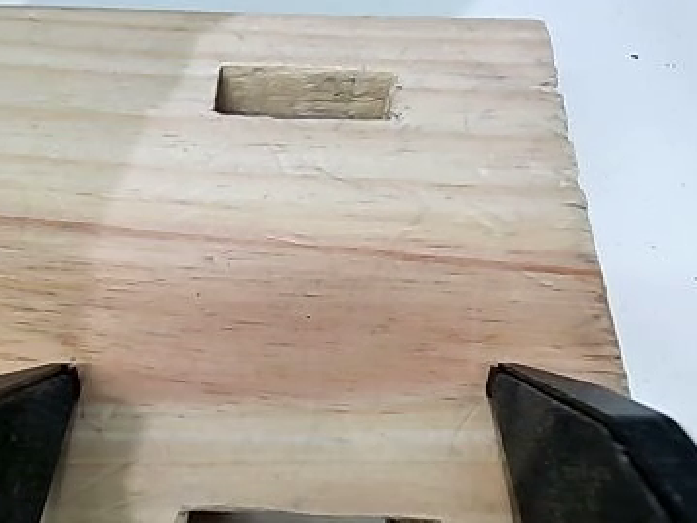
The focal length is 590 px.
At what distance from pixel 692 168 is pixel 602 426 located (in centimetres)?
11.8

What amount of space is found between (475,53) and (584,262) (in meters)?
0.057

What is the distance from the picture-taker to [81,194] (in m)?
0.109

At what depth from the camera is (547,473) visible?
79mm

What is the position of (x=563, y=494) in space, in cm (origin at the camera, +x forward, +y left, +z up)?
(7.4, -2.7, -2.9)

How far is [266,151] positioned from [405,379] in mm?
52

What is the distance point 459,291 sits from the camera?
0.106 metres

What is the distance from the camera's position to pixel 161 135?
0.117m

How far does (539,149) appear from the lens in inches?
4.84

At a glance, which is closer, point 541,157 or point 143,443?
point 143,443

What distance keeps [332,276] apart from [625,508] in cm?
5.9

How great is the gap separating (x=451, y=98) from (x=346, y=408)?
70 millimetres

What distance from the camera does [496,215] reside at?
0.377 feet

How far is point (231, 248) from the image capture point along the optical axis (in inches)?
4.19

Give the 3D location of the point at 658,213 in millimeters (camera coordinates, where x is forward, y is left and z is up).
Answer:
(151, -74, 11)

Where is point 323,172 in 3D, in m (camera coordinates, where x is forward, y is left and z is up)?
(0.116, 0.005, 0.017)

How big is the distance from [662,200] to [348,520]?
0.114 meters

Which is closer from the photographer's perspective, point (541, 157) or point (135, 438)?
point (135, 438)

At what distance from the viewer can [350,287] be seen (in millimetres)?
105

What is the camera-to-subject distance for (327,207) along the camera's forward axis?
113 millimetres

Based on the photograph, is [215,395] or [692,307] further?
[692,307]
